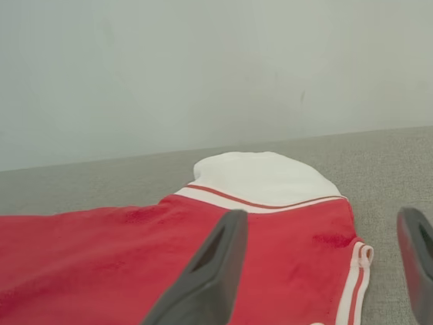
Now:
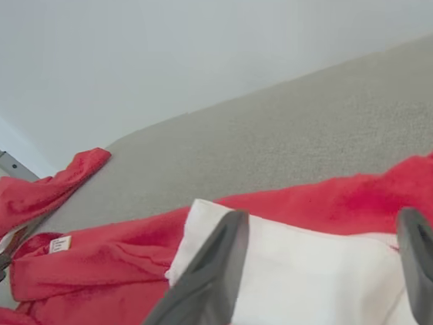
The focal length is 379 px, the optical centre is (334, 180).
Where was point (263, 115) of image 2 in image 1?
[141, 187]
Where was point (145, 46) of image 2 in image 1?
[4, 87]
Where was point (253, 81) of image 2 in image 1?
[127, 145]
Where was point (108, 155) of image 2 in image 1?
out of view
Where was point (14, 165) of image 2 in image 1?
out of view
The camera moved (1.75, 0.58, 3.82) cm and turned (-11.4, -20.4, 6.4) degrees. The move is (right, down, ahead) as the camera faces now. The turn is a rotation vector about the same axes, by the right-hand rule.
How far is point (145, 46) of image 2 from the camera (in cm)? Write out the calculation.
In image 1: (4, 87)
Lens distortion: too large to triangulate
Depth by eye ≈ 65.8 cm
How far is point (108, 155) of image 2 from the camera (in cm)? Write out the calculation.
In image 1: out of view, so can't triangulate
Depth by eye ≈ 51.8 cm
